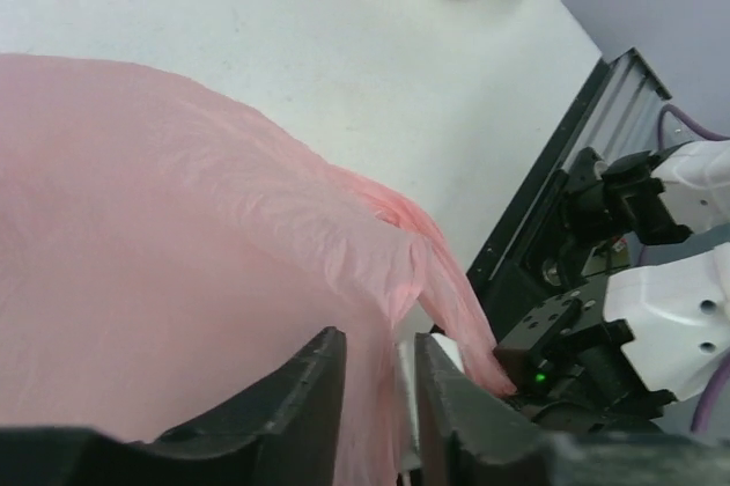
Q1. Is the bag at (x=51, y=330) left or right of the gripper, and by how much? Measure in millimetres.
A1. Left by 194 mm

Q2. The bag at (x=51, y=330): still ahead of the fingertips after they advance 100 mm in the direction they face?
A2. Nope

